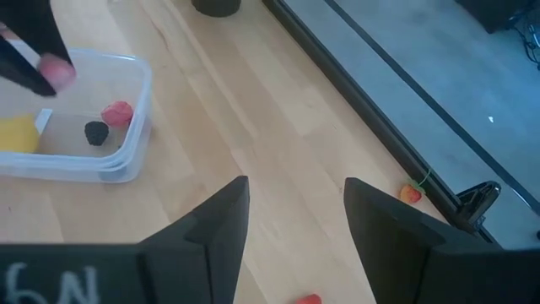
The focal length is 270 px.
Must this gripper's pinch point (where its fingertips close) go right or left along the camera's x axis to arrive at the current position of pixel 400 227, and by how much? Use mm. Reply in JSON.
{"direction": "right", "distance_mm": 22}

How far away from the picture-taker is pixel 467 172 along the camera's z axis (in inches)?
60.79

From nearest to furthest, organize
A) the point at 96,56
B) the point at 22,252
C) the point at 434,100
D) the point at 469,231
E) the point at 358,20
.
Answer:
1. the point at 22,252
2. the point at 96,56
3. the point at 469,231
4. the point at 434,100
5. the point at 358,20

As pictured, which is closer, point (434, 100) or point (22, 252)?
point (22, 252)

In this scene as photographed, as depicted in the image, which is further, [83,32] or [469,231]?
[83,32]

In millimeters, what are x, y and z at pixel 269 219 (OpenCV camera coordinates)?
(-1, 74, 302)

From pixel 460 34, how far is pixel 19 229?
2.806m

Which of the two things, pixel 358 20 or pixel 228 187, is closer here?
pixel 228 187

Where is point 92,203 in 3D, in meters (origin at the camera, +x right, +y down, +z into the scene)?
(-0.183, 0.053, 0.277)

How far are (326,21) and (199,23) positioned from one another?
5.905 ft

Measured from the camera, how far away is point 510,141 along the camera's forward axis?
67.44 inches

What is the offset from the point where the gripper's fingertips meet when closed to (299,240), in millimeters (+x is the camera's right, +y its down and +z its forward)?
(21, 77, 188)

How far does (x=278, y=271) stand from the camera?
27.9 cm

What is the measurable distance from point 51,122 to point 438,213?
478mm

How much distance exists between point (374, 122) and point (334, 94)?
7.3cm

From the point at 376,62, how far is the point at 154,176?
6.178ft

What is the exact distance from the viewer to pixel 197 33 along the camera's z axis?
41.5 cm

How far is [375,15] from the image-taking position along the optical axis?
2.104 m

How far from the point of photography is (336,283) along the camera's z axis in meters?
0.283

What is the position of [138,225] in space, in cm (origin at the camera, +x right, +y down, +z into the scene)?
(-13.4, 7.4, 27.6)

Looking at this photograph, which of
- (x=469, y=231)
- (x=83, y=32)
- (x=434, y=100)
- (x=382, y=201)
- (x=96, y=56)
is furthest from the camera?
(x=434, y=100)

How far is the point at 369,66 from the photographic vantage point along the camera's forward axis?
1824 millimetres

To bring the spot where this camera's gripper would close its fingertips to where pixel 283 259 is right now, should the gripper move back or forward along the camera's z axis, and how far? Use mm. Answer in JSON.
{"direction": "forward", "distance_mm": 176}

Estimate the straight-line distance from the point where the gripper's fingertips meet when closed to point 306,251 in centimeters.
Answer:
20.6

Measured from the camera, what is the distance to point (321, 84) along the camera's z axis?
1.347ft

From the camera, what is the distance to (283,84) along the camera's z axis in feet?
1.306

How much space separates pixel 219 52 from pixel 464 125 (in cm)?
184.5
